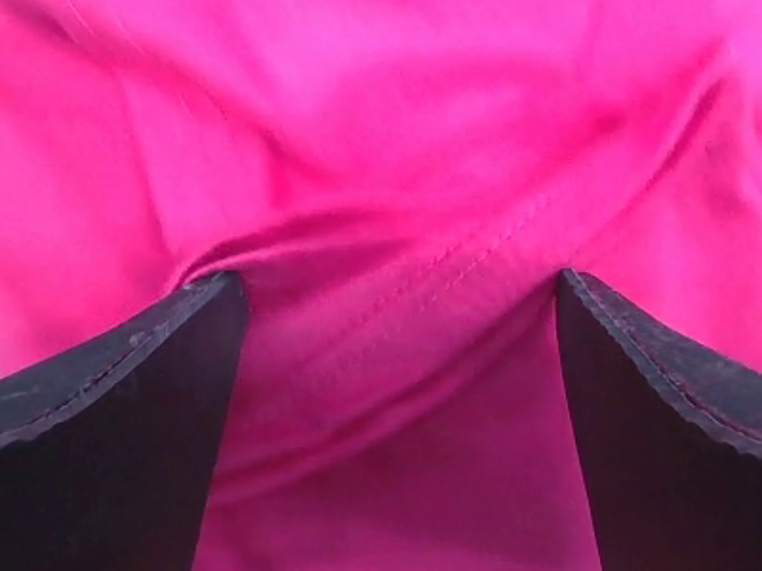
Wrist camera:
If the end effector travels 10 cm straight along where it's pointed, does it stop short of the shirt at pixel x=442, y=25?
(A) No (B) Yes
(A)

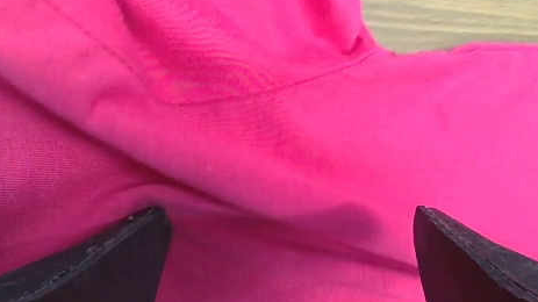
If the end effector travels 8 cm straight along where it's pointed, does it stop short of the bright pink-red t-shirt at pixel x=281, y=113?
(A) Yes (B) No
(B)

